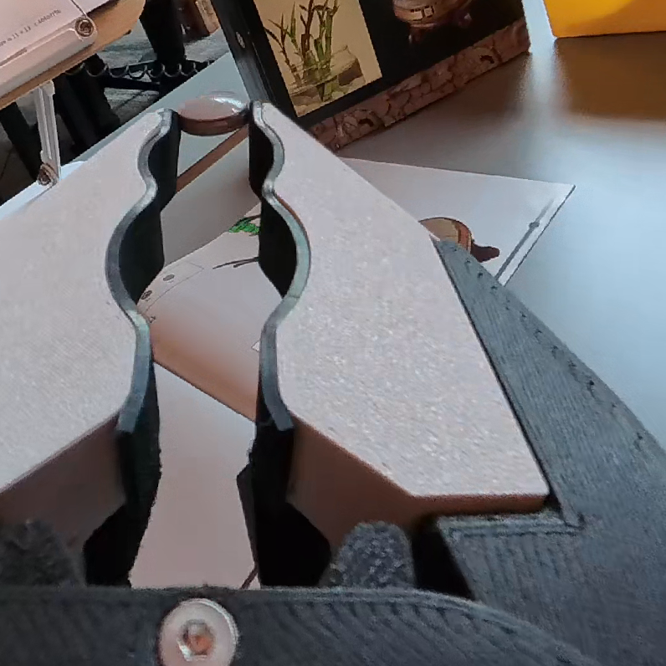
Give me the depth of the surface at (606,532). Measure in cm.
Somewhere near 7.2 centimeters.
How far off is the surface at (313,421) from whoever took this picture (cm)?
Somewhere near 7.5 centimeters.
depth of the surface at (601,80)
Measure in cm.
It's roughly 42.3 centimeters from the lens.
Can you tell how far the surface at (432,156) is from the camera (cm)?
41.6 centimeters from the camera.
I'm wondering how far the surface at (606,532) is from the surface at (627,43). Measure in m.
Looks like 0.462 meters.
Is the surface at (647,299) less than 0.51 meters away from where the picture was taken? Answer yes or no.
yes
